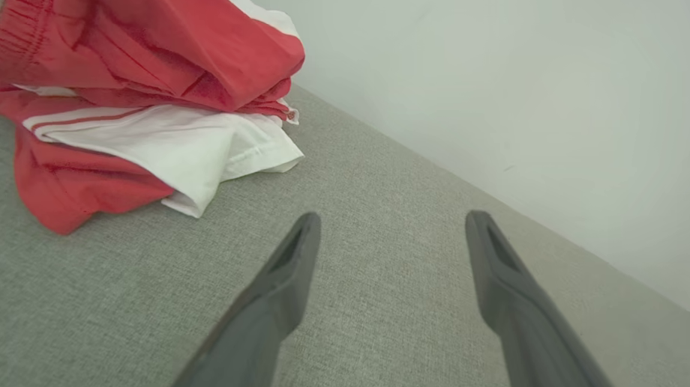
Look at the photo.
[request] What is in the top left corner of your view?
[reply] It is a loose pile of red and white clothing.
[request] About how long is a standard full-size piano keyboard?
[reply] A full 88-key piano keyboard is about 1.2 metres long.
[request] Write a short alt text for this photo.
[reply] Red and white clothes on grey fabric surface
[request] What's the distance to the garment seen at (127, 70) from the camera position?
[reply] 21.3 centimeters
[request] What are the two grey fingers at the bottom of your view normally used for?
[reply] Gripping and holding objects
